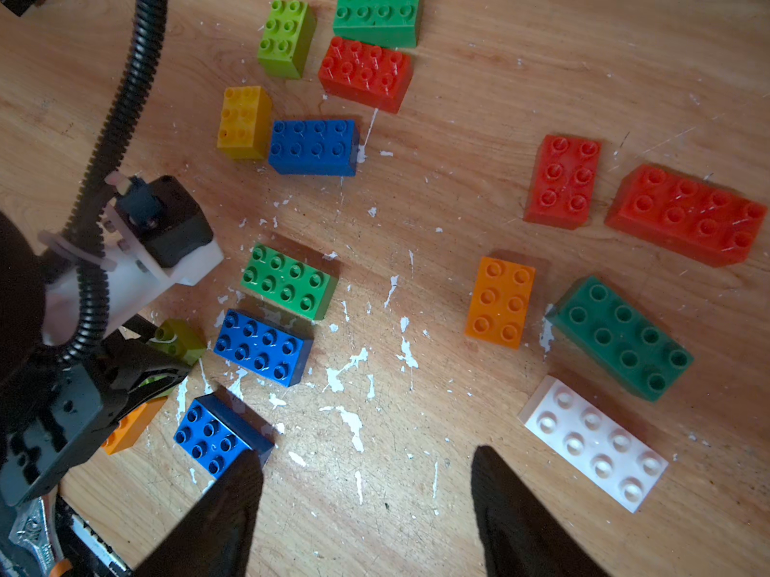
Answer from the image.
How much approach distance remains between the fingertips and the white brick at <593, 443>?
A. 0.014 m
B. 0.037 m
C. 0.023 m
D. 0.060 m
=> D
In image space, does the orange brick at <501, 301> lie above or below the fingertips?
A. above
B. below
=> A
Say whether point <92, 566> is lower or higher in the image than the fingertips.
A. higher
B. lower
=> B
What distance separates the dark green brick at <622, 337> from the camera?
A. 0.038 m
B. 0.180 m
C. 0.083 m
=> B
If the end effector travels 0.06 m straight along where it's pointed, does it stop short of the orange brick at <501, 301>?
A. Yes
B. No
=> A
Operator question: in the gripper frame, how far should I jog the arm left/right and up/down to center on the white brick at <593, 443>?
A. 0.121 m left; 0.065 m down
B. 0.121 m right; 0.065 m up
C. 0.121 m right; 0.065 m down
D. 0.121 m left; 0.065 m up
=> C
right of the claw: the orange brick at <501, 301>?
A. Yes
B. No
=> A
